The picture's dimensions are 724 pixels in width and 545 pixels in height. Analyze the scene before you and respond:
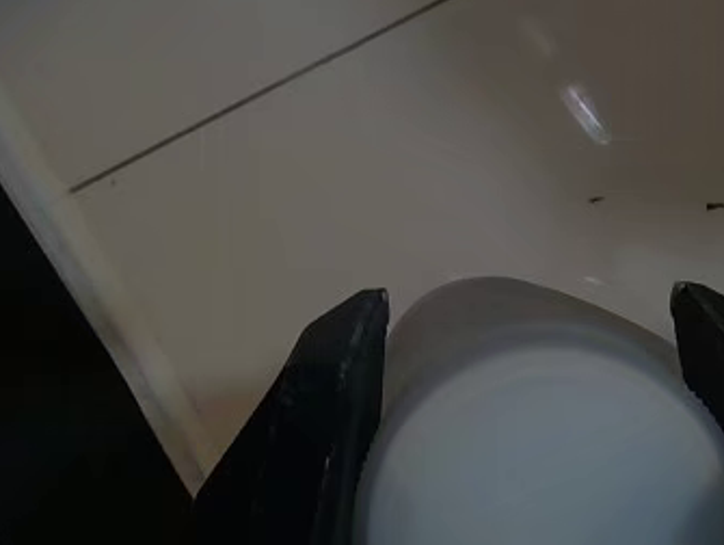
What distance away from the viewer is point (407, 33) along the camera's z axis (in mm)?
652

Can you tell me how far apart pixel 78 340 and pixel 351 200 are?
0.218m

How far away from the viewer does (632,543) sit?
7.4 cm

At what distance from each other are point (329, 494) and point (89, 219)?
2.019ft

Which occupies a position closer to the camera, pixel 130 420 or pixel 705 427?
pixel 705 427

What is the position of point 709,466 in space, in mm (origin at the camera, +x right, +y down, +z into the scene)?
(30, 17, 75)

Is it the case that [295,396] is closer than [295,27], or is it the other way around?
[295,396]

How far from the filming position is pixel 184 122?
2.143 ft

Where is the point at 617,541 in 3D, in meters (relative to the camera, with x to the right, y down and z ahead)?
(0.022, 0.023, 0.074)

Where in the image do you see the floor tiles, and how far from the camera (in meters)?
(431, 42), 0.653 meters

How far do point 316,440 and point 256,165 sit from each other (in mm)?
592

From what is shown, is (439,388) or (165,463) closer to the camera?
(439,388)

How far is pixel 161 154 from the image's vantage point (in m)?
0.655

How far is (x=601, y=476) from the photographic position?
75mm

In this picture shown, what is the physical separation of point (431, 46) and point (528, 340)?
60.0 cm

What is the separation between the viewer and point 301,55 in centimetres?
65.1

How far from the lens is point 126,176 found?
0.655 meters

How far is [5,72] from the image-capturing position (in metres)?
0.643
